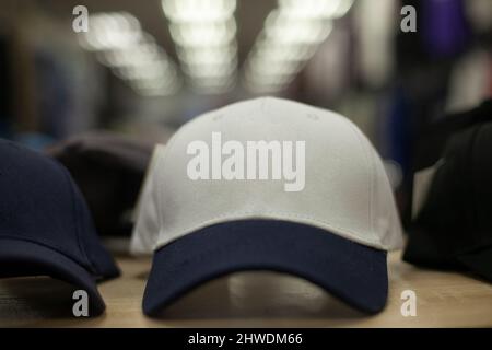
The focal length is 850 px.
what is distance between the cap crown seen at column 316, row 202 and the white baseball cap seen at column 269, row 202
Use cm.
3.3
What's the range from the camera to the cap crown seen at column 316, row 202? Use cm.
58.9
